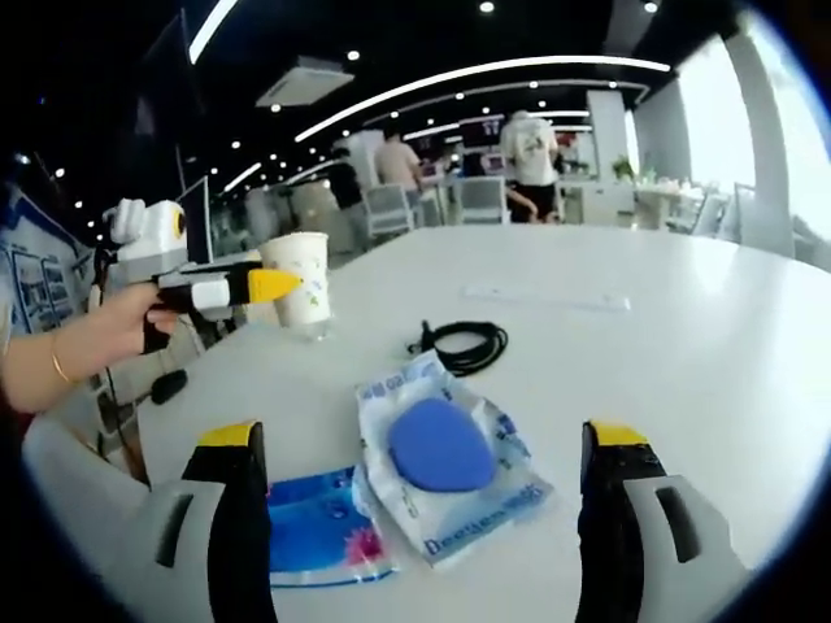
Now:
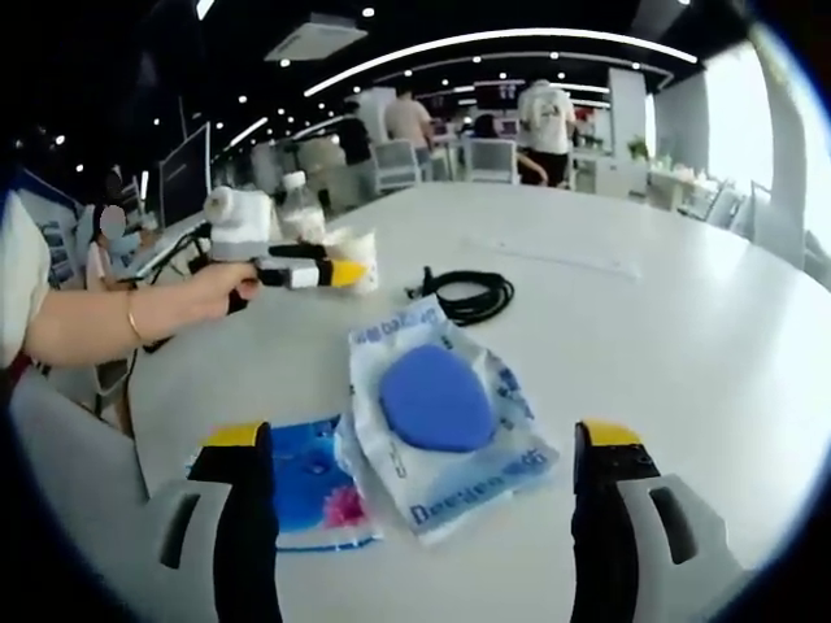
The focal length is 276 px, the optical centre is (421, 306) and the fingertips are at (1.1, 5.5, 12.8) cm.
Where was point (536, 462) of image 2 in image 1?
[534, 495]
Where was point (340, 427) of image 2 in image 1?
[356, 477]
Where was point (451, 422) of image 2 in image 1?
[455, 466]
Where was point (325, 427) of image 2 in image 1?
[341, 477]
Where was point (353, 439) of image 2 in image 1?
[368, 486]
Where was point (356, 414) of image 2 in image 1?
[369, 464]
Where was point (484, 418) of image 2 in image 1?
[486, 460]
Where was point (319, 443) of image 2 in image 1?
[339, 492]
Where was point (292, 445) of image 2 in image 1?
[314, 494]
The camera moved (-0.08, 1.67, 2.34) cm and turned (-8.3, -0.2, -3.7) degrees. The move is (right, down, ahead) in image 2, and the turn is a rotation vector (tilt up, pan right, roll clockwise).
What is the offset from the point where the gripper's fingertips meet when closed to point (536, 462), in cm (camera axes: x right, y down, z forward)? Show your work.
Same point in image 1: (534, 495)
Lens distortion: too large to triangulate
Estimated depth: about 13.9 cm
Right of the camera: about 7.1 cm
Down from the camera: about 9.6 cm
Offset = (right, down, depth) - fingertips = (7.1, 9.6, 13.9) - (1.1, 5.5, 12.8) = (6.0, 4.1, 1.1) cm
Would the fingertips close on that exact spot? no
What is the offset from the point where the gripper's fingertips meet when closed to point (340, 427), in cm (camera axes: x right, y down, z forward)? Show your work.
Same point in image 1: (356, 477)
Lens distortion: too large to triangulate
Estimated depth: about 17.7 cm
Right of the camera: about -5.7 cm
Down from the camera: about 8.6 cm
Offset = (right, down, depth) - fingertips = (-5.7, 8.6, 17.7) - (1.1, 5.5, 12.8) = (-6.8, 3.1, 4.9) cm
Would the fingertips close on that exact spot? no
